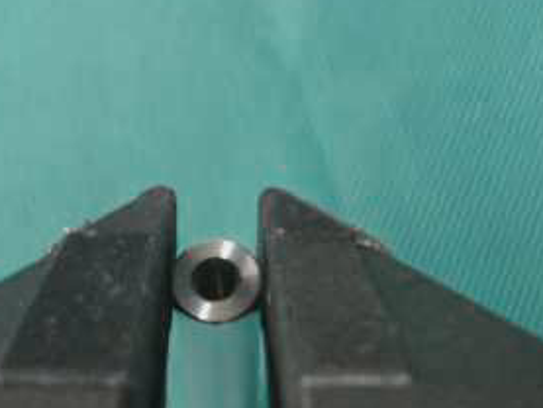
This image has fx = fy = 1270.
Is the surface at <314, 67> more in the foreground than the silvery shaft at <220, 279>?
No.
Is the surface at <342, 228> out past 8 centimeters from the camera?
Yes.
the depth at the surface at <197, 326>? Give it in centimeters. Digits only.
14.4
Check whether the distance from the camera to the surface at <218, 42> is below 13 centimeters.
No.
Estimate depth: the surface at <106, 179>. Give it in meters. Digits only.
0.227
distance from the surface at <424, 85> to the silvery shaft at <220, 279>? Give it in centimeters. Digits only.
10.4
